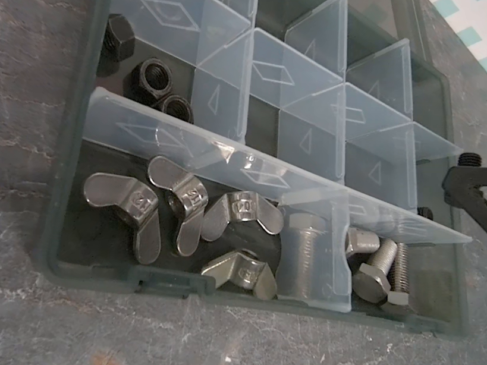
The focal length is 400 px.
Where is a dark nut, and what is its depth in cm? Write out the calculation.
Position in the image: (151, 79)
Edges: (127, 82), (171, 82)
Apparent span = 171 − 127 = 44 px
Real span ≈ 2.4 cm
Distance from the camera = focal length × real span ÷ apparent span = 400 × 2.4 ÷ 44 = 21.8 cm
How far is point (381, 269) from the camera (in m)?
0.290
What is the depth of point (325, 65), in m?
0.257
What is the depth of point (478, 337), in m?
0.386
